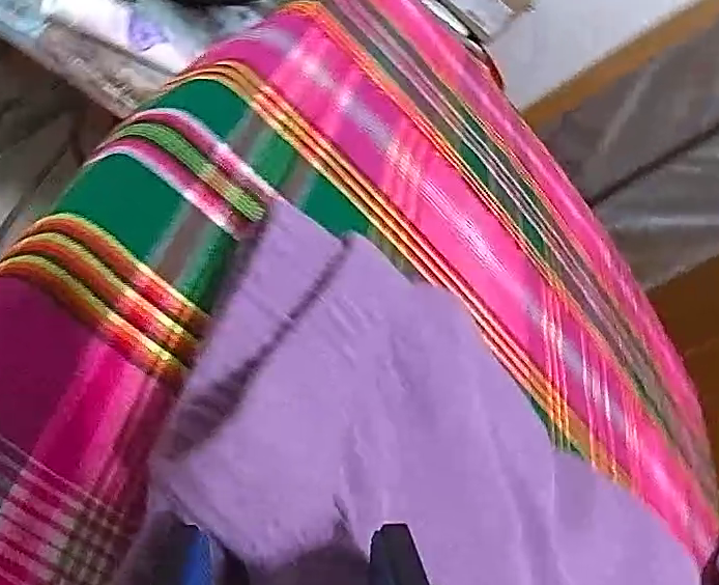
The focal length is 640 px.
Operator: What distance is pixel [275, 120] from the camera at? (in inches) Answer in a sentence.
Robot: The z-distance from the camera to pixel [275, 120] is 10.8 inches.
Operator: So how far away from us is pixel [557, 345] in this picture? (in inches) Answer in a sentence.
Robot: Looking through the camera, pixel [557, 345] is about 16.5 inches away.
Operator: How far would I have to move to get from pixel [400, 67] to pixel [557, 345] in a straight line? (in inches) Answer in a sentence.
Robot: In the real scene, pixel [400, 67] and pixel [557, 345] are separated by 8.8 inches, point to point.
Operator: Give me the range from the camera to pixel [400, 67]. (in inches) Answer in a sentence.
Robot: Looking through the camera, pixel [400, 67] is about 17.5 inches away.
